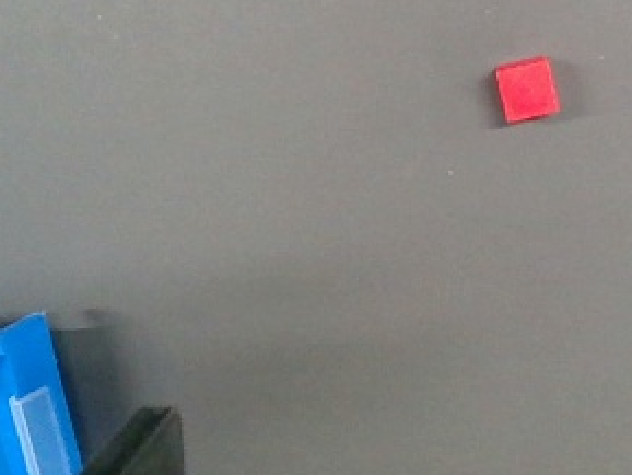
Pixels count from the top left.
- measured depth of the spot at (x=298, y=298): 0.65 m
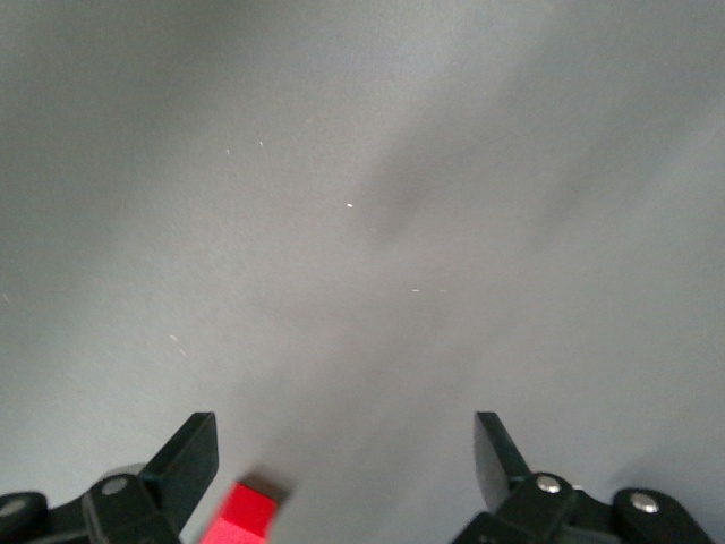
- measured depth of the spot at (x=391, y=142): 0.26 m
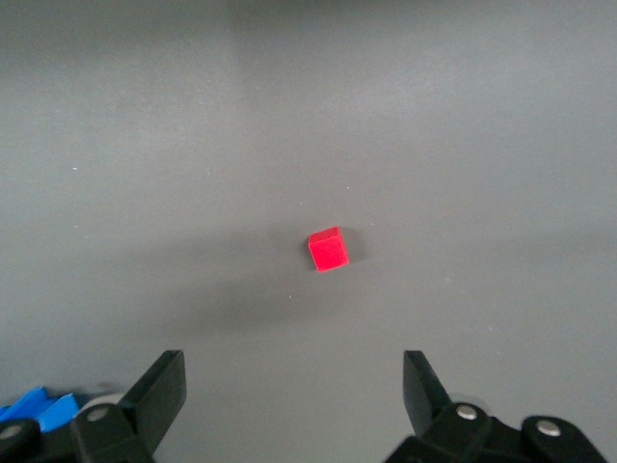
- measured depth of the spot at (x=116, y=204): 0.43 m
